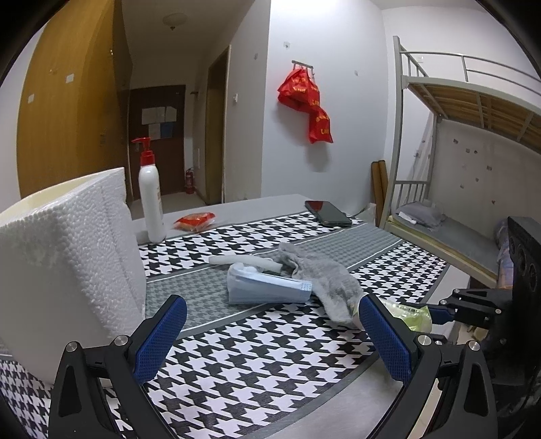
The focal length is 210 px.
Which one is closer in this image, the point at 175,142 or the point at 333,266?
the point at 333,266

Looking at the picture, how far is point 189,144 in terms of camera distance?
331.5 cm

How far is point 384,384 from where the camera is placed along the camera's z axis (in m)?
0.135

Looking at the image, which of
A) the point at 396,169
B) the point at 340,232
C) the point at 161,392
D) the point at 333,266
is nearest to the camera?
the point at 161,392

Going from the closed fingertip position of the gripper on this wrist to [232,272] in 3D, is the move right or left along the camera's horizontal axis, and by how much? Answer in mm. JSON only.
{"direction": "left", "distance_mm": 43}

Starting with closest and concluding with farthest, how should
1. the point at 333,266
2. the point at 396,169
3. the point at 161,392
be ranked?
the point at 161,392
the point at 333,266
the point at 396,169

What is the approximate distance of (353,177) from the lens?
1938 millimetres

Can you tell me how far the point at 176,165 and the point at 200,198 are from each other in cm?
85.3

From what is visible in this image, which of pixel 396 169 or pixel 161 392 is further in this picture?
pixel 396 169

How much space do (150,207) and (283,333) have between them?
0.302 meters

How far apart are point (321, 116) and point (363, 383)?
1625 millimetres

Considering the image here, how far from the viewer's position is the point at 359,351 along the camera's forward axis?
175mm

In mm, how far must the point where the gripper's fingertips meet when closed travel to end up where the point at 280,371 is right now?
93

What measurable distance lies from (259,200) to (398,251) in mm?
408

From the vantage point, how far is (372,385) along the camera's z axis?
0.448ft

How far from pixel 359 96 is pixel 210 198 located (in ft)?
7.550

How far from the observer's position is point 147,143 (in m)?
0.301

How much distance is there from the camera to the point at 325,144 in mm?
1598

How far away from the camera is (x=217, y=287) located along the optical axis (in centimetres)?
26.2

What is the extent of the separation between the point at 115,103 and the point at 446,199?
3875mm

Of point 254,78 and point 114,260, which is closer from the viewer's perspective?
point 114,260

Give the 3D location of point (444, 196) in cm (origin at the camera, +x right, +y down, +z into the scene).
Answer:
(175.9, -39.4, 155.3)

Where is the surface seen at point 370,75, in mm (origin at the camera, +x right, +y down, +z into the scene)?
(1036, -1684, 1515)

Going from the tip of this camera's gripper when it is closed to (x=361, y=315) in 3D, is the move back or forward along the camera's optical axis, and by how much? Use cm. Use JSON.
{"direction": "back", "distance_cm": 2.6}

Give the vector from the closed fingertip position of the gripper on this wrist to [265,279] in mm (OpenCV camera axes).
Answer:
(-7, 12, 87)

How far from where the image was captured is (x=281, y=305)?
0.239 m

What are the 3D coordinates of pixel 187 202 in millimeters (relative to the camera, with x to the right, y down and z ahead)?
(-1316, -509, 3048)
